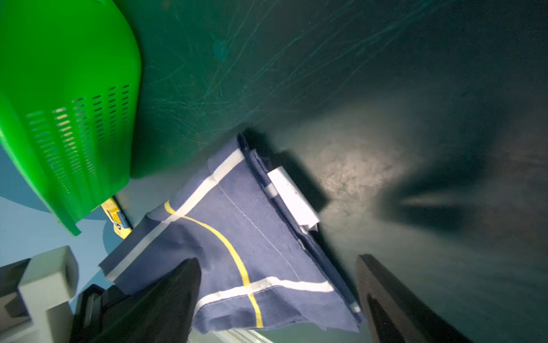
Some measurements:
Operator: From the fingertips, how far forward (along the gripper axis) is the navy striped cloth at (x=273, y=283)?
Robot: 2.0 in more.
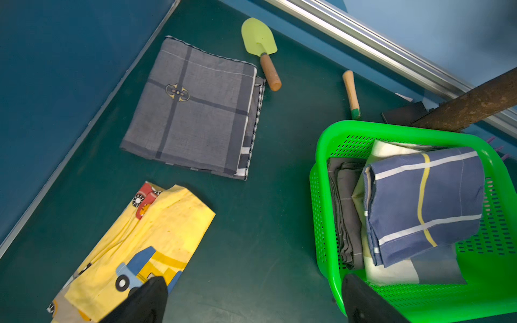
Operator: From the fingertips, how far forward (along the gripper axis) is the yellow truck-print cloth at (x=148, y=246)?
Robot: 4.6 in more.
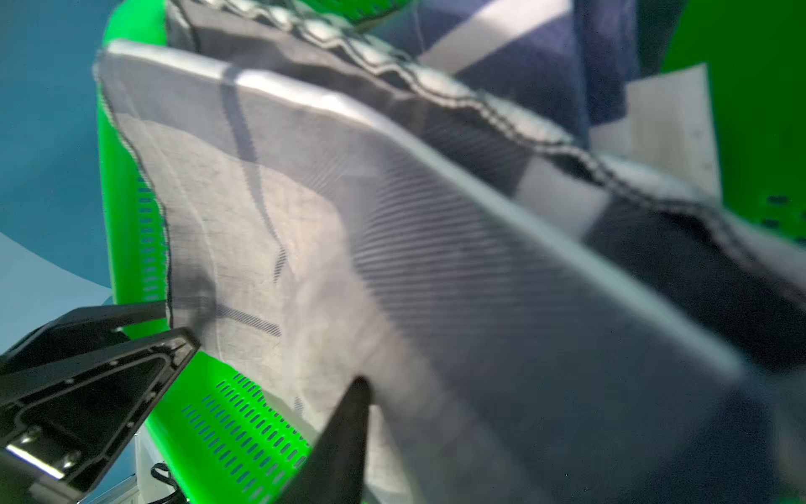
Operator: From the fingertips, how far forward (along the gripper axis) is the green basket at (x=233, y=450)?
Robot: 2.3 in more.
